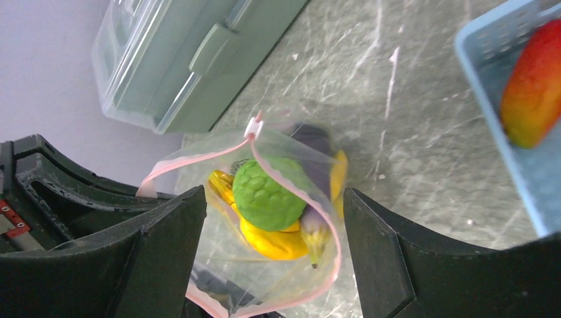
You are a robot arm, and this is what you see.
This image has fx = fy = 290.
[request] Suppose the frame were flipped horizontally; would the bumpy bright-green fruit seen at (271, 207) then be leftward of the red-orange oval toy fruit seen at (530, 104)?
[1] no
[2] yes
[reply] 1
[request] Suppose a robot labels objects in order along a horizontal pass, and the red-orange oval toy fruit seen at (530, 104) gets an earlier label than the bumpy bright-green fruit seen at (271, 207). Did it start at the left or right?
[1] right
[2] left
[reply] 1
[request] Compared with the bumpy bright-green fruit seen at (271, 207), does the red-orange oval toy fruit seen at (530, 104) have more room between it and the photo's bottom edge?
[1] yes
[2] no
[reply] 1
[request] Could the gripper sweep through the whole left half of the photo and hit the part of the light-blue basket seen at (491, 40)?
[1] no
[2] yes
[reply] 1
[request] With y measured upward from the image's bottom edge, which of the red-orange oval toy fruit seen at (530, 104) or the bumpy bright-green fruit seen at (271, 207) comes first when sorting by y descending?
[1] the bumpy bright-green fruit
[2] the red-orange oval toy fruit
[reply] 2
